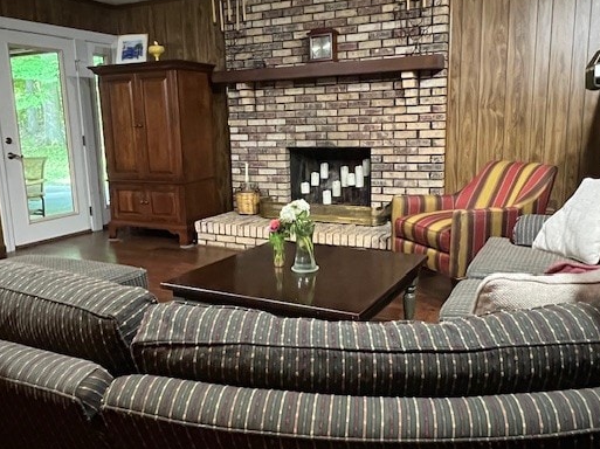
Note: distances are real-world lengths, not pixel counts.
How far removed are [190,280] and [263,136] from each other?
2.90 metres

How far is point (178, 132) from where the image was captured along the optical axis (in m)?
5.00

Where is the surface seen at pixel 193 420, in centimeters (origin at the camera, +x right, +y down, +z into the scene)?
(-18, 32, 90)

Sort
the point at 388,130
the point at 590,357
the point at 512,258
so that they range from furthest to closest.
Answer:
the point at 388,130, the point at 512,258, the point at 590,357

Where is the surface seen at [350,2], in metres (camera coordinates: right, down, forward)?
(0.43, -1.88, 4.64)

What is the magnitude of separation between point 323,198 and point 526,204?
2138mm

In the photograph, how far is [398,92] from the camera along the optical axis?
4559 millimetres

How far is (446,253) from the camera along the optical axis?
11.0 ft

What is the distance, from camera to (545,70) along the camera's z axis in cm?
418

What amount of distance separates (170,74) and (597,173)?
3640 millimetres

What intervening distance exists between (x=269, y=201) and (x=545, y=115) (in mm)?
2488

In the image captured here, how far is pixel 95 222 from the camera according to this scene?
590 centimetres

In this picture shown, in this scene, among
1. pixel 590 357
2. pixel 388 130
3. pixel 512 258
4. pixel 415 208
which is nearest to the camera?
pixel 590 357

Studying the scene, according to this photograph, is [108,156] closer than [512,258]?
No

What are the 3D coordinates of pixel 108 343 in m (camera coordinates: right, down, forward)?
(-0.39, 0.24, 1.10)

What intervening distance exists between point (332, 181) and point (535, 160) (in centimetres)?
178

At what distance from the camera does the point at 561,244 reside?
2639mm

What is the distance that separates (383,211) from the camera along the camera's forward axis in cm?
477

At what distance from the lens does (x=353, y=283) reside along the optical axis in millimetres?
2417

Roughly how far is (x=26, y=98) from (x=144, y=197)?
56.1 inches

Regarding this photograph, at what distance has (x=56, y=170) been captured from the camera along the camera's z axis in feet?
18.1

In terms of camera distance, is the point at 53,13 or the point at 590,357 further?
the point at 53,13

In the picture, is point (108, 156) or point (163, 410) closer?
point (163, 410)
